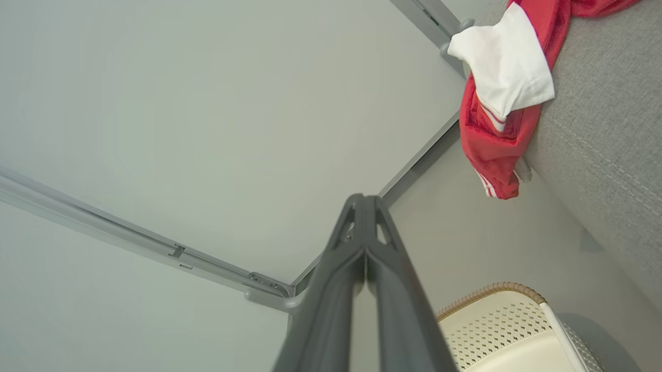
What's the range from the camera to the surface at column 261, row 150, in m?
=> 0.861 m from the camera.
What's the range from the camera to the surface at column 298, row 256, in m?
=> 1.085 m from the camera.
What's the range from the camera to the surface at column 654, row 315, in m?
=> 0.351 m from the camera.
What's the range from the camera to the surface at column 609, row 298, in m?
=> 0.401 m from the camera.
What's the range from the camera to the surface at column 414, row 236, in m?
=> 0.826 m from the camera.
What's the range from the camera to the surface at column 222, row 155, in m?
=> 0.867 m from the camera.
